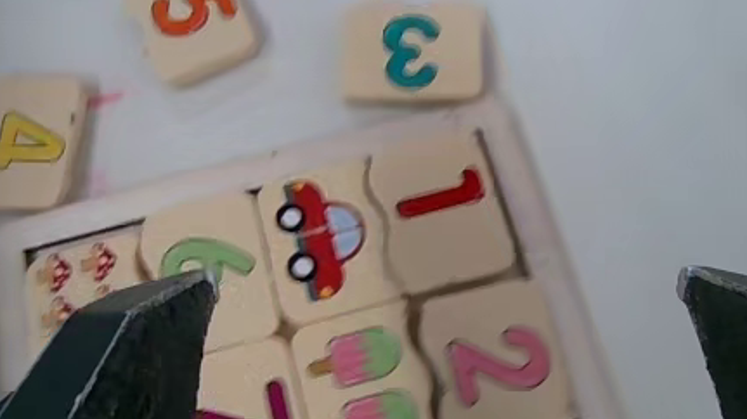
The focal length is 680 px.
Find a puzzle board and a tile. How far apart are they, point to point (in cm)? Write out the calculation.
Puzzle board: pixel (338, 400), depth ≈ 14.4 cm
Tile: pixel (489, 338), depth ≈ 14.6 cm
Difference in the image plane ≈ 3.5 cm
Depth difference = 14.6 − 14.4 = 0.2 cm
Straight-line distance = √(difference in the image plane² + depth difference²) = √(3.5² + 0.2²) = 3.5 cm
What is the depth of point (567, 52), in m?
0.168
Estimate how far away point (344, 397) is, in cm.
14.4
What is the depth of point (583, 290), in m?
0.151
